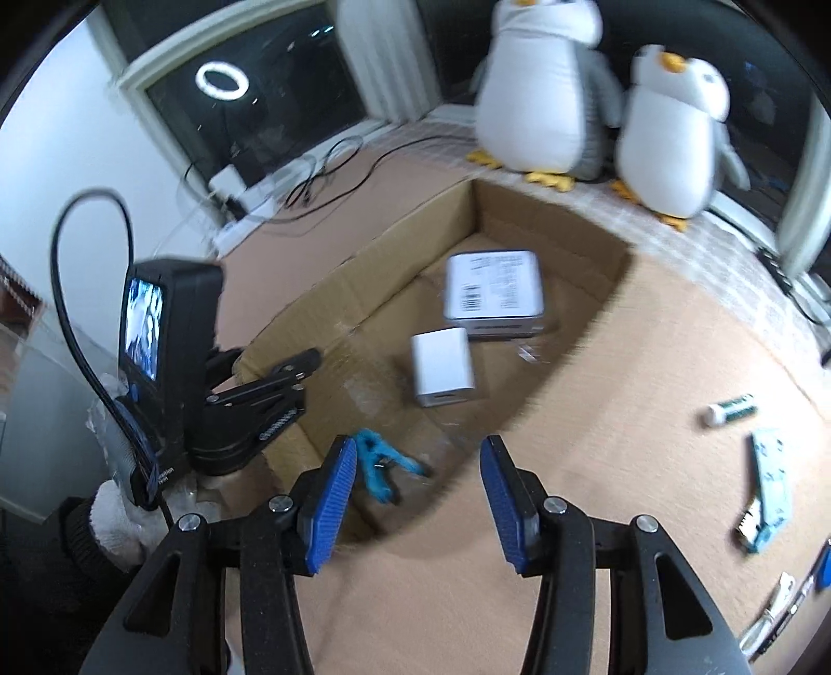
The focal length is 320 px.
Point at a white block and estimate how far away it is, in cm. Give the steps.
Pixel: (442, 352)
Edge pixels: (436, 332), (447, 403)
Size in pixels = √((447 - 436)² + (403 - 332)²) = 72 px
True size ≈ 5.0 cm
Depth = focal length × true size / size in pixels = 320 × 5.0 / 72 = 22.2 cm
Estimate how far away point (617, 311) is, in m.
0.227
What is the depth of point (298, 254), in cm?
36.9
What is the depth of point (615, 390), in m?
0.199
